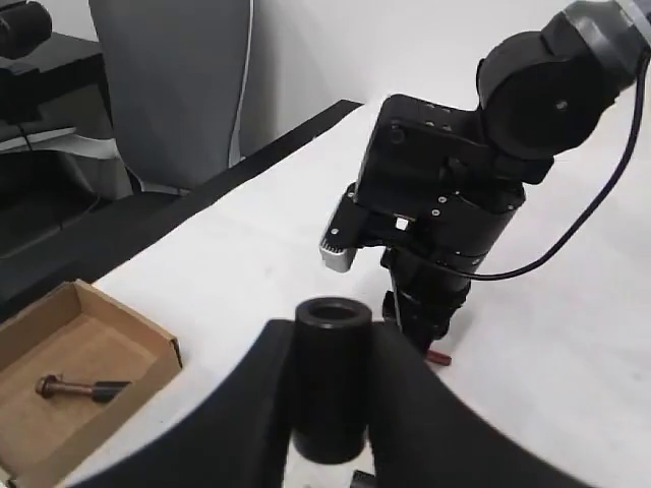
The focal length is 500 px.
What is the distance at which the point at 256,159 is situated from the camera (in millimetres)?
777

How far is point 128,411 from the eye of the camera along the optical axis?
0.417 metres

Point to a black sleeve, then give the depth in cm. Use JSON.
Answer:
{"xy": [331, 378], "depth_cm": 10.7}

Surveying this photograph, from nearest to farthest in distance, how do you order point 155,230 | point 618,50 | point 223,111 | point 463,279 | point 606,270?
1. point 618,50
2. point 463,279
3. point 606,270
4. point 155,230
5. point 223,111

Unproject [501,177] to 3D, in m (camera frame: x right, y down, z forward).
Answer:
(0.108, -0.028, 0.310)

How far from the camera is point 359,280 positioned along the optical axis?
537 mm

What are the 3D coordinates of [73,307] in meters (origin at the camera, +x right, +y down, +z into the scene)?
(-0.259, 0.087, 0.518)

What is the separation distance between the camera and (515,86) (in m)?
0.267

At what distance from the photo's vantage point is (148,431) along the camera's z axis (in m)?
0.412

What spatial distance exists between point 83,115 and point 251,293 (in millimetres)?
1050

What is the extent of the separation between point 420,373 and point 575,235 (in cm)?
54.3

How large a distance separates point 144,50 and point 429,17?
2.008 ft

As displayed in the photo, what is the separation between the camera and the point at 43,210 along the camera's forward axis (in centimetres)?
198.5

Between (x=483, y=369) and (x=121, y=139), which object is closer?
(x=483, y=369)

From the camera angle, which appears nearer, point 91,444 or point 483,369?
point 91,444

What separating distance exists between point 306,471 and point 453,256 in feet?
0.634

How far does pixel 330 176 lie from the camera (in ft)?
2.348

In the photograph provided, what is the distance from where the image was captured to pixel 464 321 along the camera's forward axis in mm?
479
